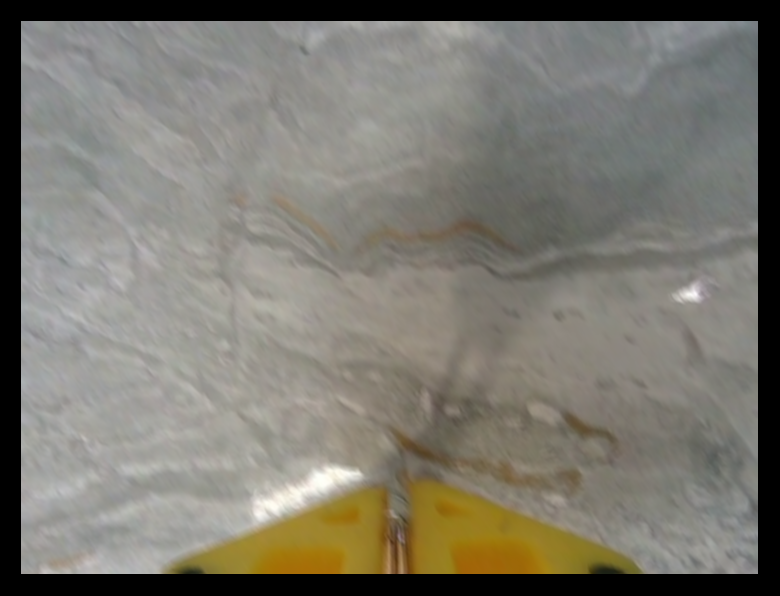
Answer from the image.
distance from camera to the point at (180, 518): 11.7 cm
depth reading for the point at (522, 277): 9.4 cm
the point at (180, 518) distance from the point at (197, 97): 8.6 cm
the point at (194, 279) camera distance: 10.2 cm
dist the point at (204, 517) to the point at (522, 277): 8.3 cm
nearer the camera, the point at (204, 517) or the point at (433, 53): the point at (433, 53)
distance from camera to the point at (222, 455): 11.1 cm
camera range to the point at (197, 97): 9.4 cm
